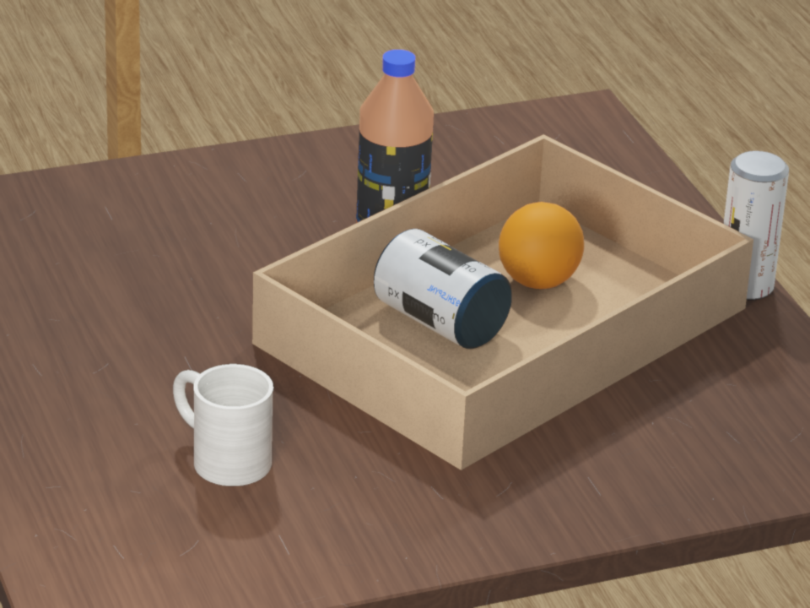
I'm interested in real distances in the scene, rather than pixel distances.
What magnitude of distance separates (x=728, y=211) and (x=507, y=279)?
22.5 centimetres

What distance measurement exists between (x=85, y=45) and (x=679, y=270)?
245.1 cm

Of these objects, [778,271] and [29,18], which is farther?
[29,18]

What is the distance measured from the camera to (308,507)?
231.5cm

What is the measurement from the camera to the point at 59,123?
4668 millimetres

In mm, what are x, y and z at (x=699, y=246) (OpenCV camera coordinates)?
(273, -54, 2606)

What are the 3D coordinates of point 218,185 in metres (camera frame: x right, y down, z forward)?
(-0.183, -0.116, 2.753)

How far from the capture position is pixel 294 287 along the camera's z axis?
8.270 feet

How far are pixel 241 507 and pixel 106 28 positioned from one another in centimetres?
153.9

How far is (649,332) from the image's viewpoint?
8.186 feet

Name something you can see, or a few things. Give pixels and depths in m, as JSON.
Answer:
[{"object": "can", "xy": [758, 213], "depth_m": 2.557}, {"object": "bottle", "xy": [393, 138], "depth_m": 2.599}]

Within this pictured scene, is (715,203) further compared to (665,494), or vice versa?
(715,203)

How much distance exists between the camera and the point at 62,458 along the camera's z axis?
92.85 inches

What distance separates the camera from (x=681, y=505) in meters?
2.337

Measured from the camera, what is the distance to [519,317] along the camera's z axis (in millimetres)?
2567

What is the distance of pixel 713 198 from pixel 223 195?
1931 mm

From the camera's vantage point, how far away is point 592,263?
104.42 inches

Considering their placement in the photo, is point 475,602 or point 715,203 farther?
point 715,203
